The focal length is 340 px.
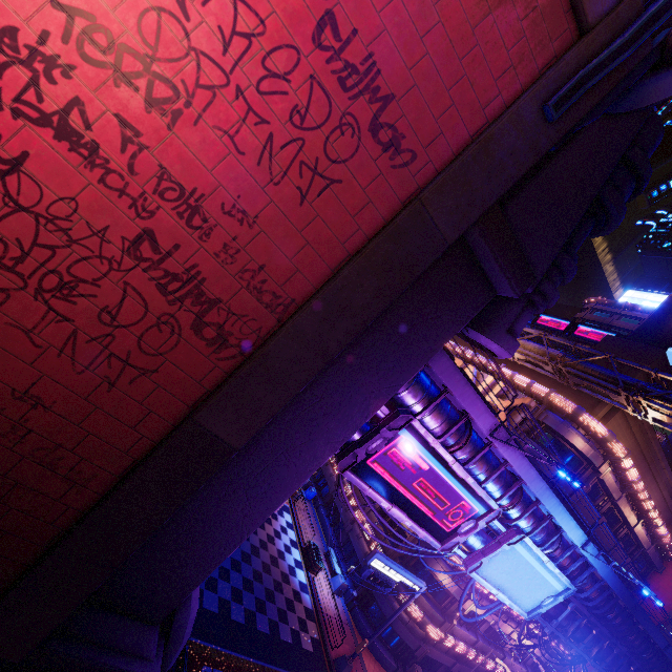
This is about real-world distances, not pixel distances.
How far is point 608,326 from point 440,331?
7198 cm

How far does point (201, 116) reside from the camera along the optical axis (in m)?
5.47

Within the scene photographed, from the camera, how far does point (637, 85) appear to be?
8031mm

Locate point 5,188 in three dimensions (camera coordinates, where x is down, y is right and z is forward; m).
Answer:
(-2.20, -4.91, 5.00)

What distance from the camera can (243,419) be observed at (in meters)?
6.89

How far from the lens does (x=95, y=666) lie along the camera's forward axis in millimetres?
8078

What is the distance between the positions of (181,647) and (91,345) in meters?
9.83

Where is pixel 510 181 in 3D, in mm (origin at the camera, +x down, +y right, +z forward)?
(-3317, 3744, 7195)

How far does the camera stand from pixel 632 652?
25.1m

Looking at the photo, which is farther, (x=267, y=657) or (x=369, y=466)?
(x=267, y=657)

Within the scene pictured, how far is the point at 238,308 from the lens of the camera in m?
6.54

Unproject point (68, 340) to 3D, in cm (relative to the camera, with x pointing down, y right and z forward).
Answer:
(8, -463, 582)

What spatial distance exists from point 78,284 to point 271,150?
399cm

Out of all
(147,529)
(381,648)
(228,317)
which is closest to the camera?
(228,317)

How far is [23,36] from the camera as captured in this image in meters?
4.61

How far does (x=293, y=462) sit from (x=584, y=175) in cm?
1137

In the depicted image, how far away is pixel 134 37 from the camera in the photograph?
195 inches

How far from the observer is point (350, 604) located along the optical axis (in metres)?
25.8

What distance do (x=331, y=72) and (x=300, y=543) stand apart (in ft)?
101

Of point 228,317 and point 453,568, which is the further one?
point 453,568

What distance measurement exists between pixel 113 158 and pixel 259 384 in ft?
14.8

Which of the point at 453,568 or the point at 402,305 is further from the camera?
the point at 453,568

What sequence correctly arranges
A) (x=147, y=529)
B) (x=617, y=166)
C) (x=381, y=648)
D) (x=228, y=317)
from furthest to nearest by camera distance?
(x=381, y=648) > (x=617, y=166) > (x=147, y=529) > (x=228, y=317)
